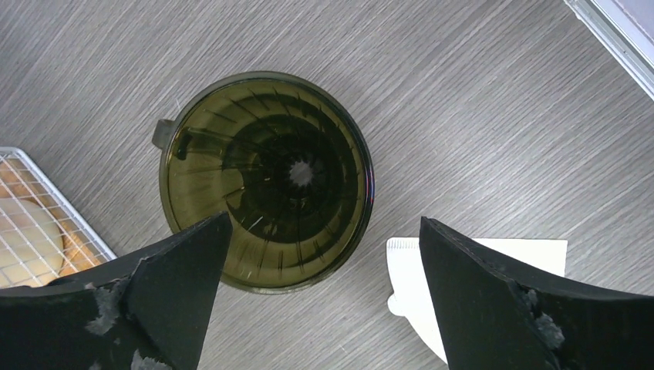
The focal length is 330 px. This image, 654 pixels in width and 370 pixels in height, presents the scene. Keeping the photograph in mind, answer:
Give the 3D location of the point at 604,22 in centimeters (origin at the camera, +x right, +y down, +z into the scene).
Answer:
(16.7, -9.9, 20.1)

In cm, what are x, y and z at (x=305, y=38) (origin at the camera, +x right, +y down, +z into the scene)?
(-1.7, -10.3, 23.0)

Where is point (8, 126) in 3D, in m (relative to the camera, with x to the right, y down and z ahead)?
(-0.266, -0.050, 0.274)

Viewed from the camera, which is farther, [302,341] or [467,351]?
[302,341]

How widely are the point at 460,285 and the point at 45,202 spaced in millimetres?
310

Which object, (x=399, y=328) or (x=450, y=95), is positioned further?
(x=399, y=328)

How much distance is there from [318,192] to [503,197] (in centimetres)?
12.2

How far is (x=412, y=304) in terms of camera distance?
23.6cm

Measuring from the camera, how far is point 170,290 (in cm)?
9.5

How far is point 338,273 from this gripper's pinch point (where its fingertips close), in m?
0.105

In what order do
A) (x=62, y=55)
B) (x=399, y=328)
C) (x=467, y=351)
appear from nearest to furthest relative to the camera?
(x=467, y=351)
(x=399, y=328)
(x=62, y=55)

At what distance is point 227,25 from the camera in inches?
9.35

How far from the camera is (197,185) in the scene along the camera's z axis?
0.565 feet

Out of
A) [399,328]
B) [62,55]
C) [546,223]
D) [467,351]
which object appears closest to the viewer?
[467,351]

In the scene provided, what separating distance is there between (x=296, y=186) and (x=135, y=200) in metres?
0.139

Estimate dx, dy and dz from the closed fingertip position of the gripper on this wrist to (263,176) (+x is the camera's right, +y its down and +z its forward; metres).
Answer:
(-0.038, -0.023, 0.058)

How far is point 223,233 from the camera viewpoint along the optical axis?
0.143 metres

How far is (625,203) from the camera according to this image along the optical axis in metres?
0.210

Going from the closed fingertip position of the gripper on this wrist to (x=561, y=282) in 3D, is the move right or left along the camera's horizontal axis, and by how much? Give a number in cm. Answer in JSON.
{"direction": "right", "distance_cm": 5.7}

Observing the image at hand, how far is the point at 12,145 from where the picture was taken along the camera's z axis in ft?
0.904

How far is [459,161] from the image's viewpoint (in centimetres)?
22.2

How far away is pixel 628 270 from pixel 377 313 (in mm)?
165

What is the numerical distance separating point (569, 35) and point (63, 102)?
36.8cm

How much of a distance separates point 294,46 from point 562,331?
0.729ft

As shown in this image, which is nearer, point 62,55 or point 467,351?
point 467,351

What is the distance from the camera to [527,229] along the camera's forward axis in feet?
0.721

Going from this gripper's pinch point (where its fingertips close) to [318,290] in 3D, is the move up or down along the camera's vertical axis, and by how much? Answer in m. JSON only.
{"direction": "down", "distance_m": 0.060}
